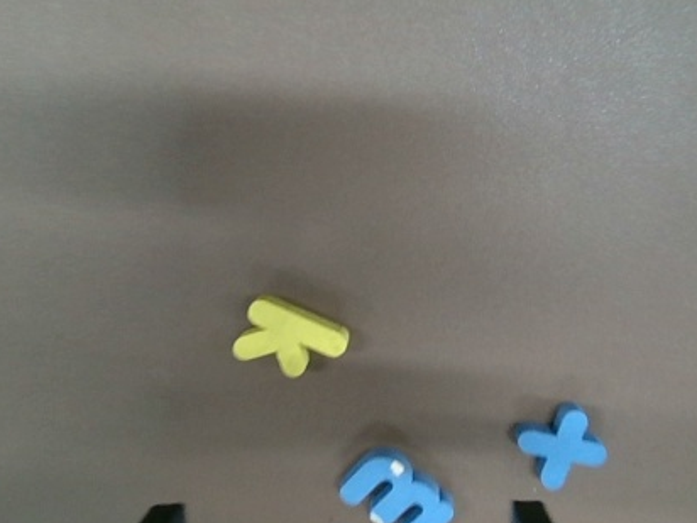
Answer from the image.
real distance the spot at (621, 352) to the spot at (530, 132): 3.1 in
closer to viewer the spot at (340, 173) vs the spot at (60, 489): the spot at (340, 173)
the spot at (454, 217) to the spot at (76, 41) straight line: 5.0 in
distance from the spot at (526, 264) to the spot at (340, 173): 2.6 in
the spot at (454, 217) depth: 8.0 in
